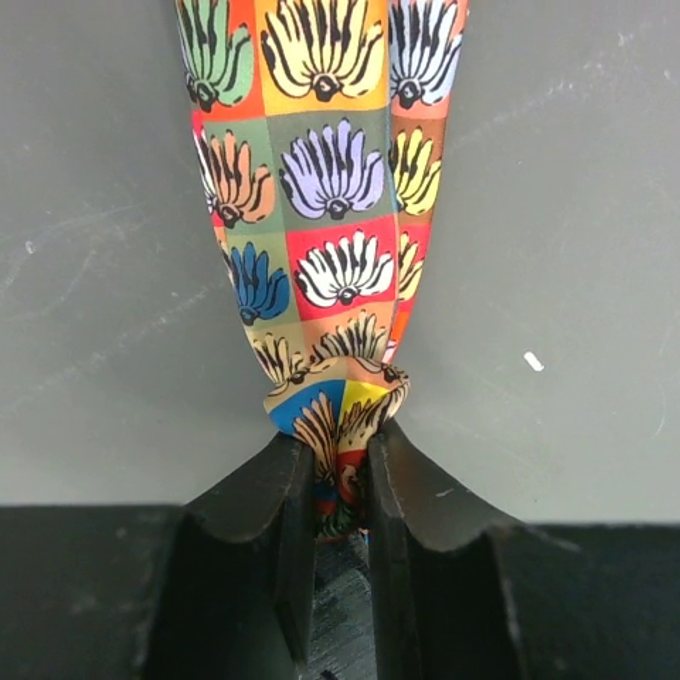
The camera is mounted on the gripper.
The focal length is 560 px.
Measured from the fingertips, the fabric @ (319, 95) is 8.4 cm away.
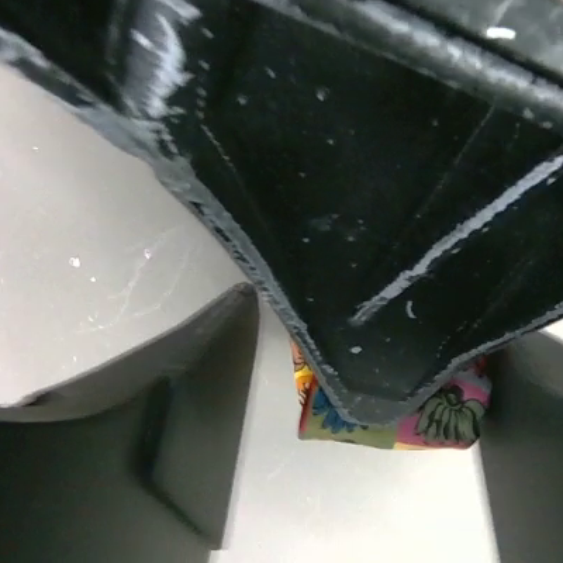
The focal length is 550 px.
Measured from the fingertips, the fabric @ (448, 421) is 4.8 cm away.
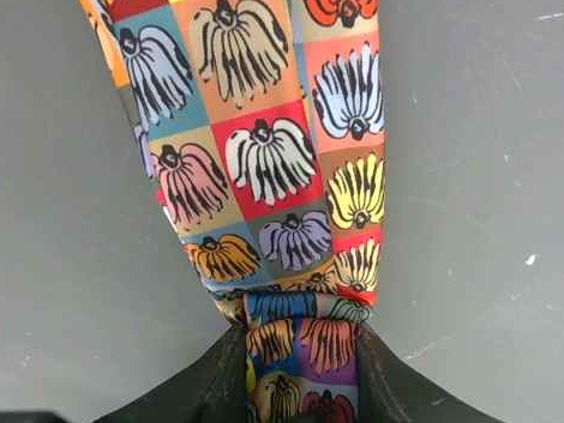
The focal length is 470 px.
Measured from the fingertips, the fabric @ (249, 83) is 8.0 cm away.
